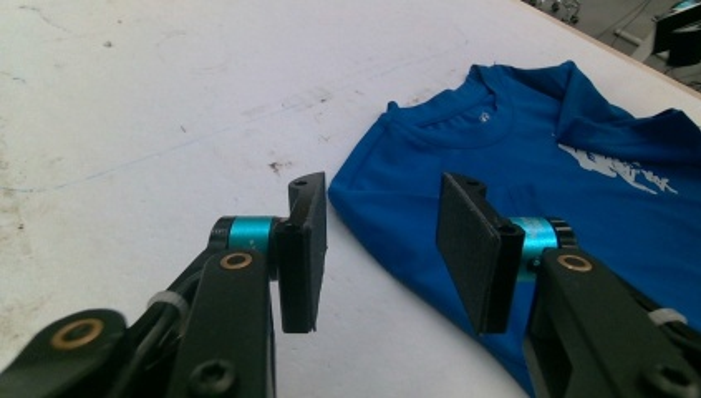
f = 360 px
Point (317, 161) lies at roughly 21.3cm from the camera.
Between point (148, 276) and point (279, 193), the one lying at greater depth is point (279, 193).
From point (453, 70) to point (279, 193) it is 22.5cm.
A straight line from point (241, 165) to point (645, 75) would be 50.7cm long.
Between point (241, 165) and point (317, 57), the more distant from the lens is point (317, 57).
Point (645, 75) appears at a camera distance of 44.0cm.
